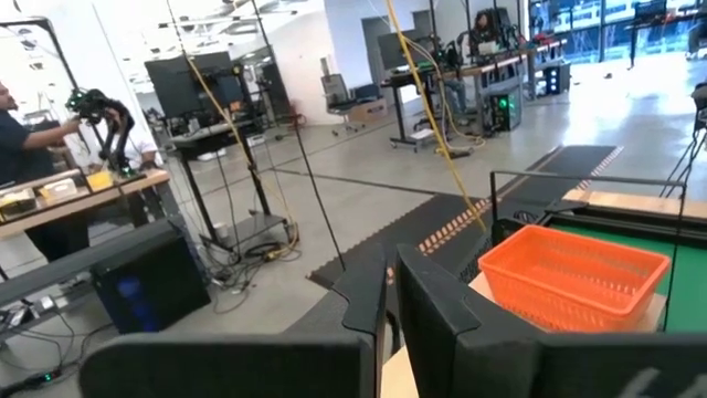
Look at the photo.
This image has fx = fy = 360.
Aligning the claw with the basket at (572,281) in the tool frame takes 25.4 centimetres to the right and 18.4 centimetres down.
Measured from the camera, the basket at (572,281) is 43.5 centimetres away.
